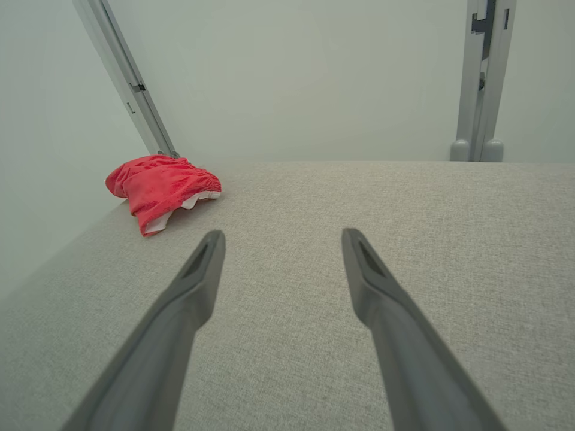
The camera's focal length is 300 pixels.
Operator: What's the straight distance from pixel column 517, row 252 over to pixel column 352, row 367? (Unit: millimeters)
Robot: 178 mm
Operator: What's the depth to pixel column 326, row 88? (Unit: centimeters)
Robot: 78.0 cm
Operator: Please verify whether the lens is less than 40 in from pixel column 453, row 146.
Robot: Yes
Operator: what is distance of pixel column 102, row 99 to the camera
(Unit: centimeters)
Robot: 85.8 cm
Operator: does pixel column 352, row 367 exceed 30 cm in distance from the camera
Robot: No
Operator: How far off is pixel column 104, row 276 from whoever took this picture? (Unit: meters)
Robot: 0.377 m
